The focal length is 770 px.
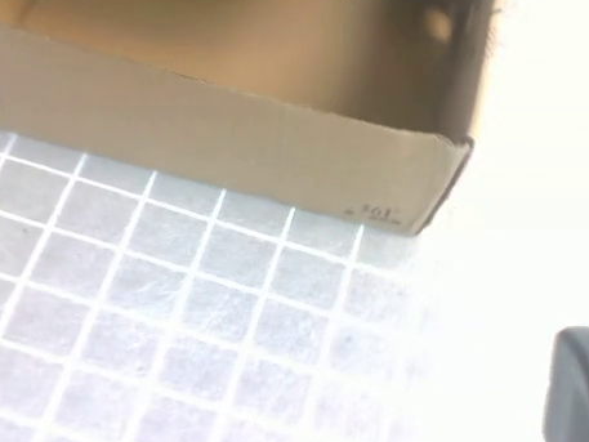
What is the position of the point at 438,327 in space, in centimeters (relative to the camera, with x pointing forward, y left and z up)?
(49.9, -9.3, -6.9)

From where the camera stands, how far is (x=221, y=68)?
1.854 feet

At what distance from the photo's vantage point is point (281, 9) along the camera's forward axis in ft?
1.945

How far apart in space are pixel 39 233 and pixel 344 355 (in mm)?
210

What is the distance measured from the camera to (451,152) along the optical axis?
0.417m

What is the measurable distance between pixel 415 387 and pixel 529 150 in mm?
201

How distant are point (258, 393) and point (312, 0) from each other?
0.305 m

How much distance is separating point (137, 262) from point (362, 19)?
0.255 meters

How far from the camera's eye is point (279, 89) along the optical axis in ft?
1.846

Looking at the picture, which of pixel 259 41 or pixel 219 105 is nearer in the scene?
pixel 219 105

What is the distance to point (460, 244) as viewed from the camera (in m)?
0.526

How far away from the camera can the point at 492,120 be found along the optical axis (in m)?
0.573

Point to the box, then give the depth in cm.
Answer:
(204, 126), 45.7 cm

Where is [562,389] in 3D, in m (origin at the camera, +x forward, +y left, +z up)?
(0.113, -0.039, -0.025)

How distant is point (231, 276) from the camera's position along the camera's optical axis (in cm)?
50.2

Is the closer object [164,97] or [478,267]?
[164,97]

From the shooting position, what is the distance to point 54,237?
19.78 inches

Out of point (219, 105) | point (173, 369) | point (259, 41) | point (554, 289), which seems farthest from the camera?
point (259, 41)
